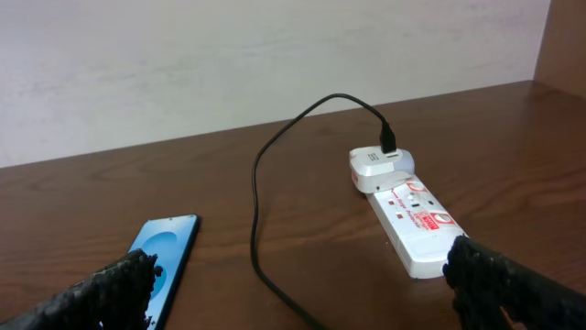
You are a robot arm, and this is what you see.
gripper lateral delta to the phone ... 5.7 inches left
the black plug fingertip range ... 10.8 inches
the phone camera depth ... 13.4 inches
